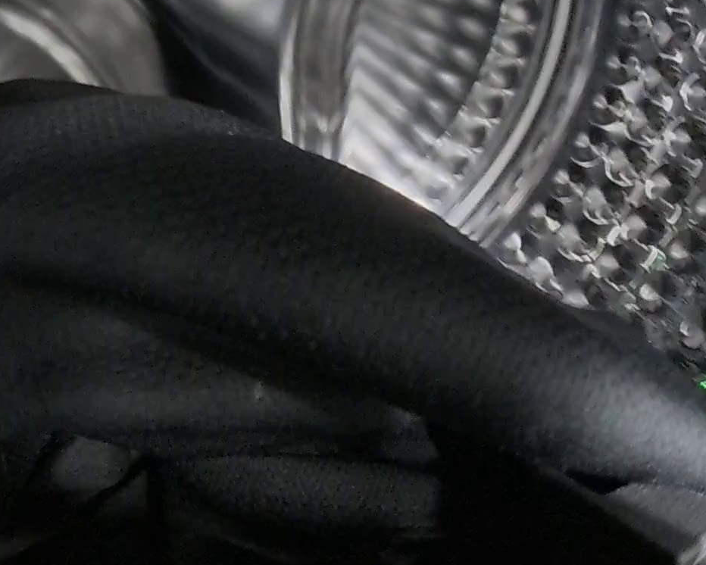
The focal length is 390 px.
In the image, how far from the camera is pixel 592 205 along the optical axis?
0.787 feet

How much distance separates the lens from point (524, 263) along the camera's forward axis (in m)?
0.272

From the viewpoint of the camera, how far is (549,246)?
26.0 cm

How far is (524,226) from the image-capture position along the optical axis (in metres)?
0.275

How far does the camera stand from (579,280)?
242mm
